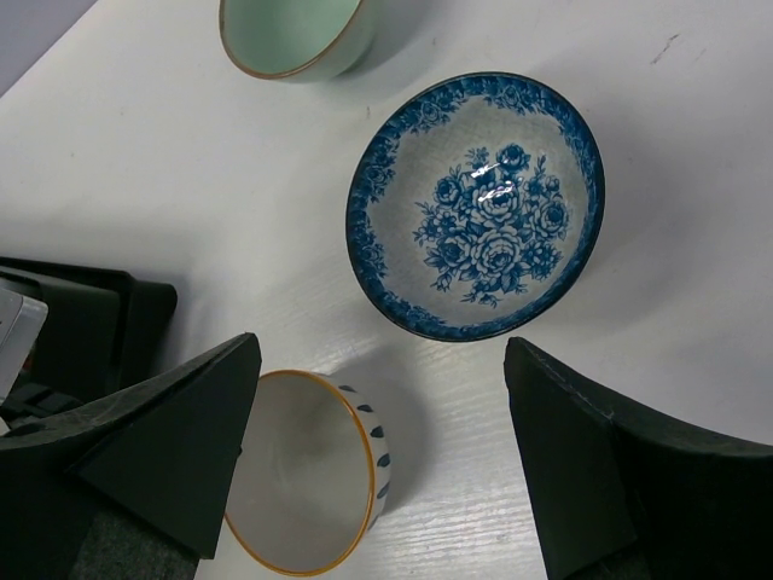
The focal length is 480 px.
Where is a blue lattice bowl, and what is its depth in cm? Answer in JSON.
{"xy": [476, 206], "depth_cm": 25.1}
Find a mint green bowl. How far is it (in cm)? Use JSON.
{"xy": [304, 41], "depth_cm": 33.2}
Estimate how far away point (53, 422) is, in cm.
7.9
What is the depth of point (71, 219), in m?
0.47
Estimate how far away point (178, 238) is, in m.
0.40
